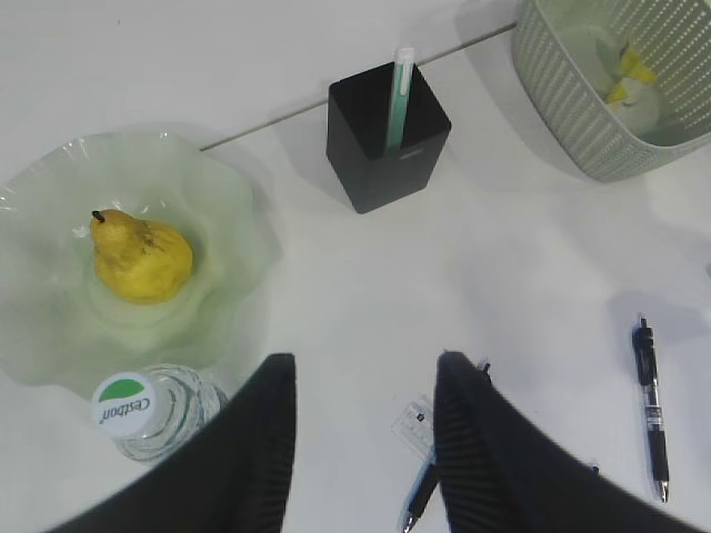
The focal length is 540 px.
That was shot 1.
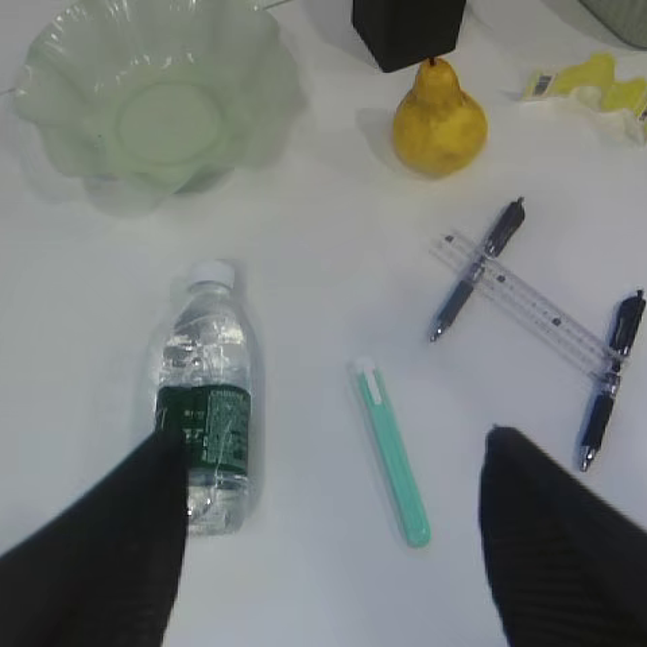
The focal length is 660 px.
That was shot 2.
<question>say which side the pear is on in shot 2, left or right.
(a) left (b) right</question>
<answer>b</answer>
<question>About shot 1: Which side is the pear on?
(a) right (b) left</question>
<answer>b</answer>
